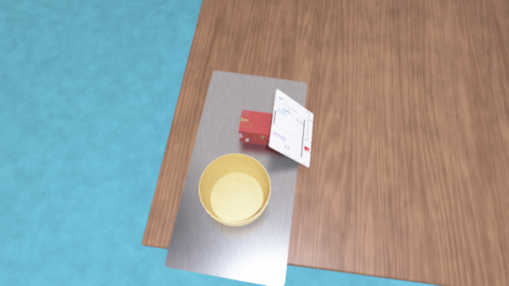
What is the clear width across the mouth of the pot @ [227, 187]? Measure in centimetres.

About 13 cm.

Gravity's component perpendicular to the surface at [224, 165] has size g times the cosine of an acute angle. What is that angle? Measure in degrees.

About 81°.

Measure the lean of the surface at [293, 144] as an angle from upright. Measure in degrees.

About 45°.

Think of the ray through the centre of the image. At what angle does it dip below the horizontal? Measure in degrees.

About 66°.

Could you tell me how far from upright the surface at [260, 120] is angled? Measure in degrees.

About 90°.

